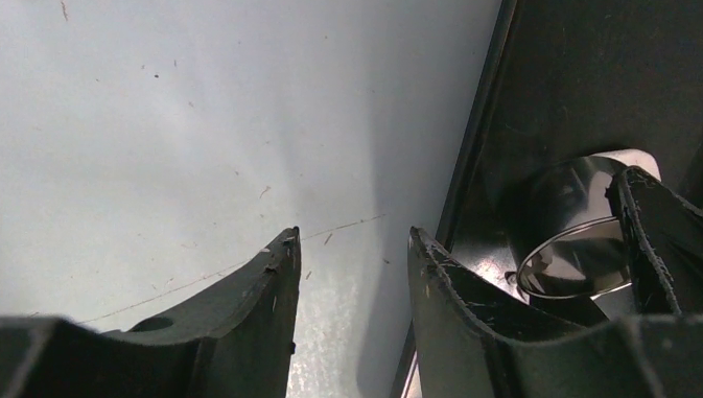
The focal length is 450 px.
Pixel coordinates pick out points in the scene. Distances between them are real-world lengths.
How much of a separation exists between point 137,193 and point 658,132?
0.271 m

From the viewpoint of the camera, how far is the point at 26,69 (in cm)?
13.5

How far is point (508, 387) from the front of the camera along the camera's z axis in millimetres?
54

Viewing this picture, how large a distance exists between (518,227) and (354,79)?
117mm

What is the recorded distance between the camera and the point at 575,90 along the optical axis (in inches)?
8.54

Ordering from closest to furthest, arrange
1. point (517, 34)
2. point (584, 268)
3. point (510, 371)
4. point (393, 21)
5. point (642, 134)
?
point (510, 371) → point (393, 21) → point (517, 34) → point (584, 268) → point (642, 134)

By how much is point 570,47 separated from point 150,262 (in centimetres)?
20.6

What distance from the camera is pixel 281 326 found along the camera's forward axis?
10.6 centimetres

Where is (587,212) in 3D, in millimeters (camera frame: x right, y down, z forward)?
(108, 6, 203)

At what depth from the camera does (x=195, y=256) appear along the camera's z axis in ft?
0.593

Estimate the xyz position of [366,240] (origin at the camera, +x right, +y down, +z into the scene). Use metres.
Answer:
(0.007, 0.019, 0.208)

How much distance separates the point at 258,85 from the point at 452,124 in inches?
3.47

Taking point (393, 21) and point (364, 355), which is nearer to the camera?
point (393, 21)

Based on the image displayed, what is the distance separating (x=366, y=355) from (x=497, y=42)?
16.7 centimetres

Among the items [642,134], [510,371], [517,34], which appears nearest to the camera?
[510,371]

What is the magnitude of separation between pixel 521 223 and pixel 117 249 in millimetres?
183

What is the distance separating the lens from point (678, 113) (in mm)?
251

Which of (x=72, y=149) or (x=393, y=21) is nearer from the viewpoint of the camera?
(x=72, y=149)

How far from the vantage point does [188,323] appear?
75 millimetres

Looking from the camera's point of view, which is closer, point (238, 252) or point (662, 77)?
point (238, 252)

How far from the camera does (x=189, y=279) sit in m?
0.184

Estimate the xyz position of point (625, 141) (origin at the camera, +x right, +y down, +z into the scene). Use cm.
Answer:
(15.2, -3.2, 24.4)

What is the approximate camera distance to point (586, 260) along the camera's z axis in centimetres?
22.8
